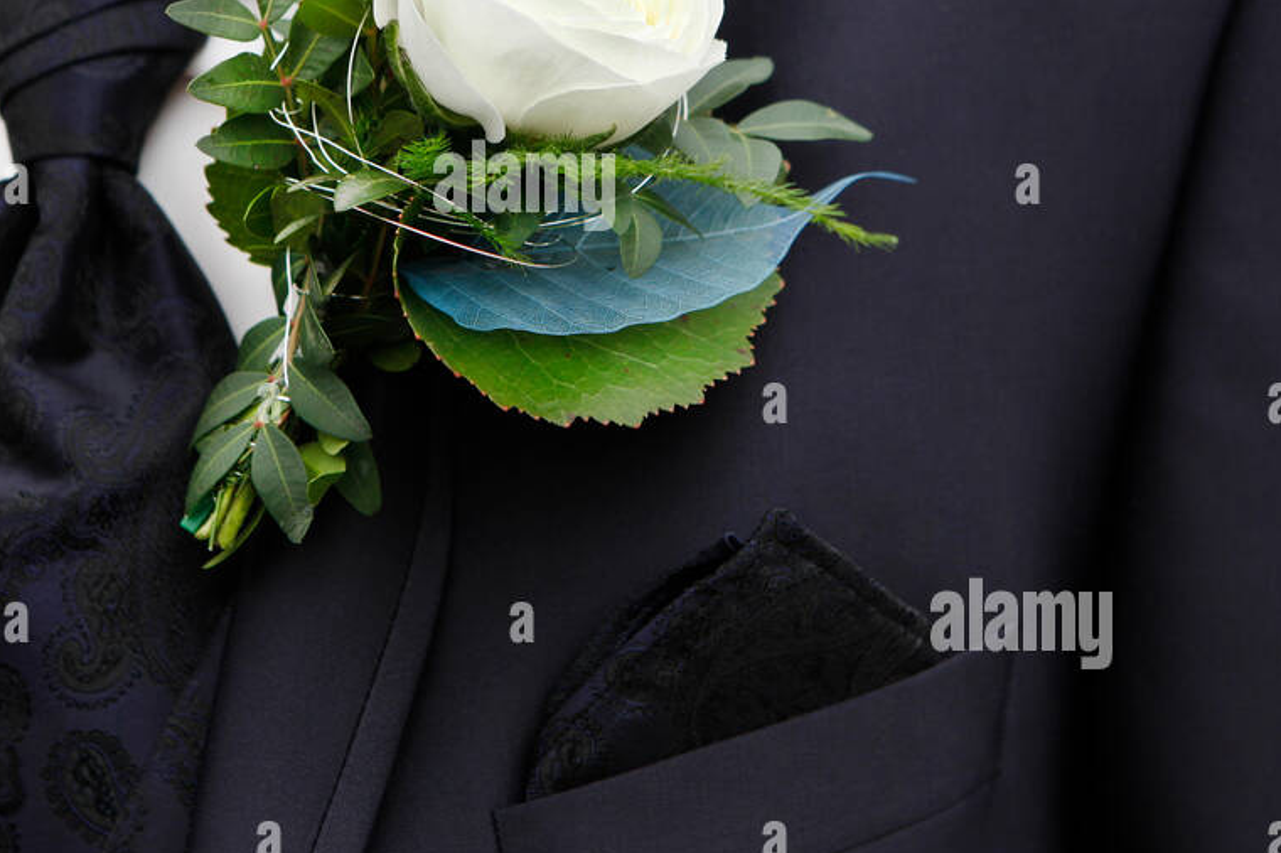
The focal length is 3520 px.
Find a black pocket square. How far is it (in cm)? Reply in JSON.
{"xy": [727, 656], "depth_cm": 58.5}
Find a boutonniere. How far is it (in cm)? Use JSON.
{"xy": [486, 166], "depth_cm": 55.4}
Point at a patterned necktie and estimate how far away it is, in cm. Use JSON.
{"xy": [32, 422], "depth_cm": 59.6}
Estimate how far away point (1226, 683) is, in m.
0.606
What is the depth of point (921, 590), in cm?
59.9
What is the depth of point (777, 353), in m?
0.598
